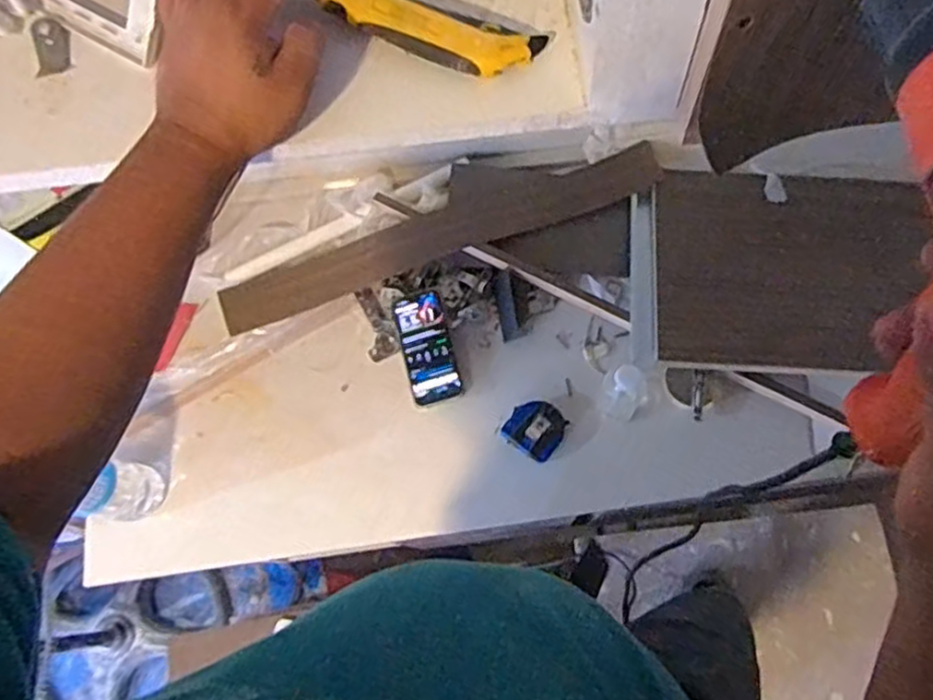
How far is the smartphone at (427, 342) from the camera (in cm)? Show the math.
Edges: (413, 295), (441, 402)
True span across the line of sight ~ 16.1 cm
Span in pixels = sqrt((441 - 413)**2 + (402 - 295)**2) = 111 px
Focal length ~ 710 px
Distance from the camera = focal length * true span / span in pixels = 710 * 16.1 / 111 = 103.0 cm
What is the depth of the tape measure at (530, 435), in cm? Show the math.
Edges: (513, 410), (560, 445)
True span across the line of sight ~ 8.4 cm
Span in pixels = sqrt((560 - 513)**2 + (445 - 410)**2) = 59 px
Distance from the camera = focal length * true span / span in pixels = 710 * 8.4 / 59 = 101.1 cm
